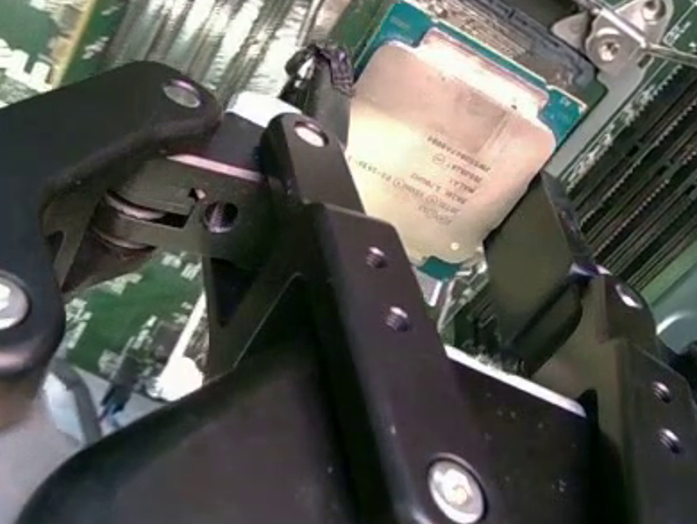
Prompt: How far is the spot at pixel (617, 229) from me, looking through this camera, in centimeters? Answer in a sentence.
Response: The range from the camera to the spot at pixel (617, 229) is 19.5 centimeters.

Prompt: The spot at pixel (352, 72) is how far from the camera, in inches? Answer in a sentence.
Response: In camera coordinates, the spot at pixel (352, 72) has a depth of 5.6 inches.

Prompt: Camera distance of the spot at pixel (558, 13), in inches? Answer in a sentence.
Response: From where the picture was taken, the spot at pixel (558, 13) is about 6.4 inches away.

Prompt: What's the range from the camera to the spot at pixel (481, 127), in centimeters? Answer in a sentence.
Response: The spot at pixel (481, 127) is at a depth of 14.3 centimeters.

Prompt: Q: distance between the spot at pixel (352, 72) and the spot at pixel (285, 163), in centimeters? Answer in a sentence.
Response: The spot at pixel (285, 163) lies at a distance from the spot at pixel (352, 72) of about 4.5 centimeters.

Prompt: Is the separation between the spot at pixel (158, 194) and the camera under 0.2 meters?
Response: yes

